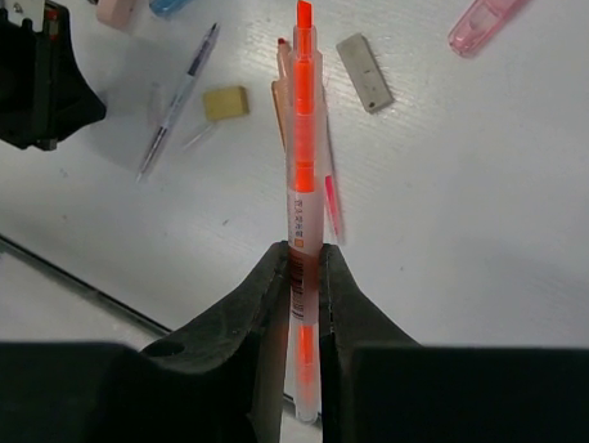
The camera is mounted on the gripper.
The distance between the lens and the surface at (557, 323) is 0.344 m.
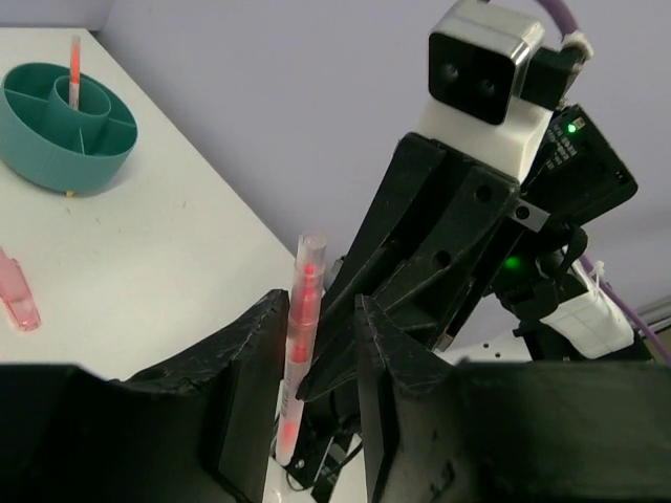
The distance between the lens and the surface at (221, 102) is 0.761 m.
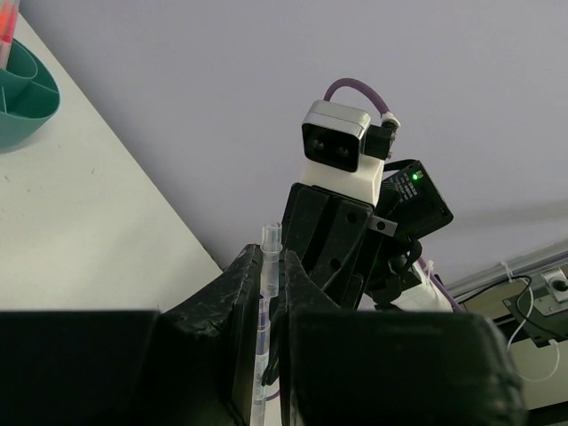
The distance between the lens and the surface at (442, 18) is 0.586 m.
